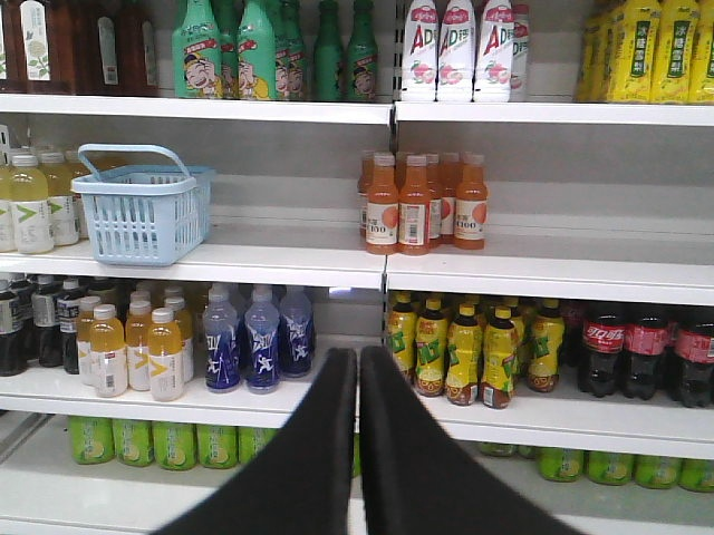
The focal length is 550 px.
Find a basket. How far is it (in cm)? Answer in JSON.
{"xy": [147, 216], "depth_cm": 96.2}
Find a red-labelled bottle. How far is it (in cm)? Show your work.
Pixel: (383, 195)
Opposite edges: (382, 153), (382, 253)
Apparent size = 253 - 153 = 100 px
Actual size: about 19.7 cm
Distance = focal length * actual size / apparent size = 550 * 19.7 / 100 = 108.3 cm
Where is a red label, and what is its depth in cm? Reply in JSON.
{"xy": [606, 339], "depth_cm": 111.4}
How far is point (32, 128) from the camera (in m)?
1.338
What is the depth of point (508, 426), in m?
1.046
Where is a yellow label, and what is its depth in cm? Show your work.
Pixel: (665, 64)
Opposite edges: (657, 49), (691, 53)
Apparent size = sqrt((691 - 657)^2 + (53 - 49)^2) = 34 px
Actual size: about 5.6 cm
Distance = focal length * actual size / apparent size = 550 * 5.6 / 34 = 90.6 cm
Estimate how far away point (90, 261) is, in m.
1.027
